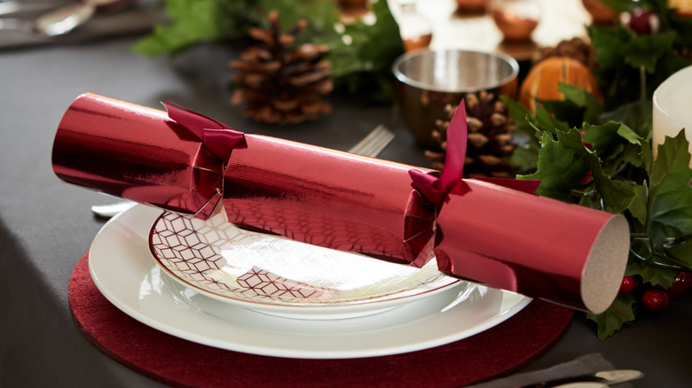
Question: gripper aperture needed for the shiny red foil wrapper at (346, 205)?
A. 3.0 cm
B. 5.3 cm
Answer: B

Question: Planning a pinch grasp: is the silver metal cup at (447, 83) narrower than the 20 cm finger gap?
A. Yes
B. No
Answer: A

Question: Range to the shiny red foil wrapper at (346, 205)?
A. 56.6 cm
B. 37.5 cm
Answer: A

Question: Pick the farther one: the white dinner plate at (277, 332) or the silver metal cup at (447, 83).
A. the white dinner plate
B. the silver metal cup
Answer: B

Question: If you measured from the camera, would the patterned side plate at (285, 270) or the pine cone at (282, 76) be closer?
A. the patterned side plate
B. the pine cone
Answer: A

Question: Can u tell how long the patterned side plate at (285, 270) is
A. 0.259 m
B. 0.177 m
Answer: B

